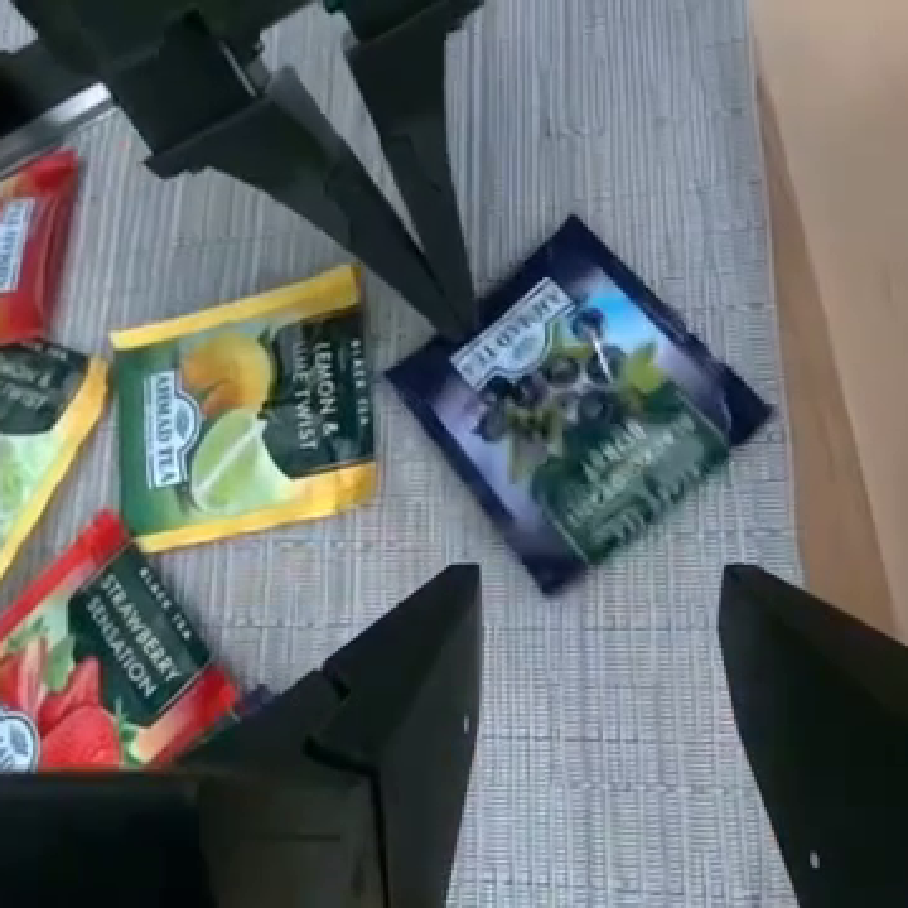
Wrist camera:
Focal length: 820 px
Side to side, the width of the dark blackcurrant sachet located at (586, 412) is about 7 centimeters.
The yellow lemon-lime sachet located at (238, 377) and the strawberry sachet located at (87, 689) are 9 centimeters apart.
